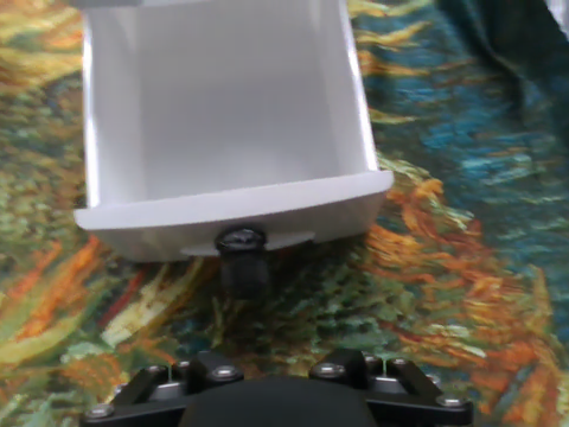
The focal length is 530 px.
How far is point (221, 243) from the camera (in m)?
0.287
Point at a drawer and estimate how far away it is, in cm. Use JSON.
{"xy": [223, 107], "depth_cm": 39.8}
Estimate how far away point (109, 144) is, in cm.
31.6
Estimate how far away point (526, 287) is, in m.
0.353
